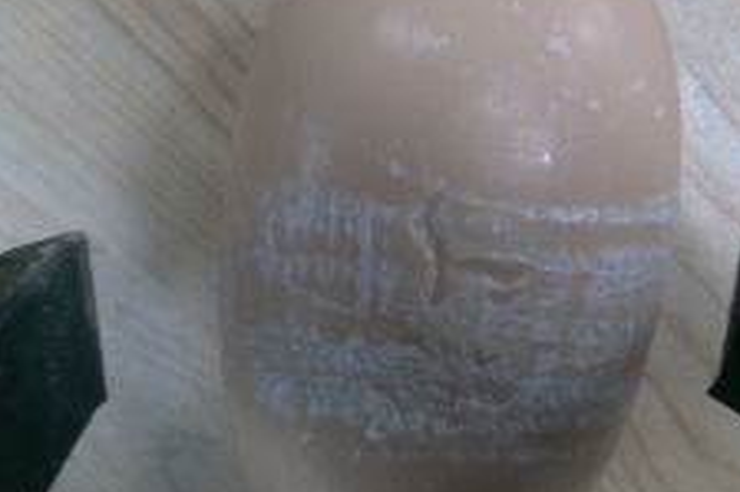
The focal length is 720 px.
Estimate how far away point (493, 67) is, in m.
0.07
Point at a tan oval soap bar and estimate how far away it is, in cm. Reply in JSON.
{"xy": [457, 170], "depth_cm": 7.0}
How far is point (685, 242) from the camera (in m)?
0.11
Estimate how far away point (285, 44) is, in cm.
7.3
